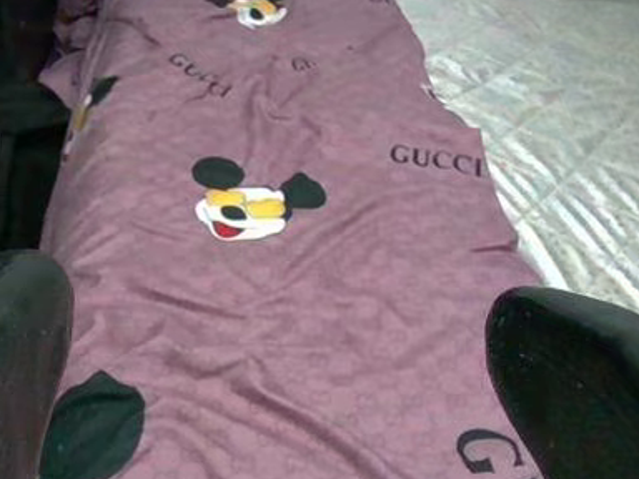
Depth estimate for the spot at x=94, y=298, please. In centimeters, please. A rough figure will do. Reply in plain English.
The spot at x=94, y=298 sits about 54 cm away.
How much distance separates the camera from the spot at x=313, y=449? In centimeters, please. A rough figure will do. Reply in plain English.
I'd estimate 45 cm.
Which one is less deep in the scene, the spot at x=288, y=258 or the spot at x=614, y=103? Reply in plain English.
Looks like the spot at x=288, y=258.
The spot at x=510, y=147 or the spot at x=212, y=408, farther from camera? Reply in plain English.
It would be the spot at x=510, y=147.
How far do you reckon the spot at x=313, y=449 is from the spot at x=288, y=258? In centimeters, please. A rough figure will do. Reply in plain English.
Somewhere around 20 cm.
The spot at x=596, y=217 is how far from the camera? In centimeters, please. A rough figure will do. Reply in plain English.
77 cm.
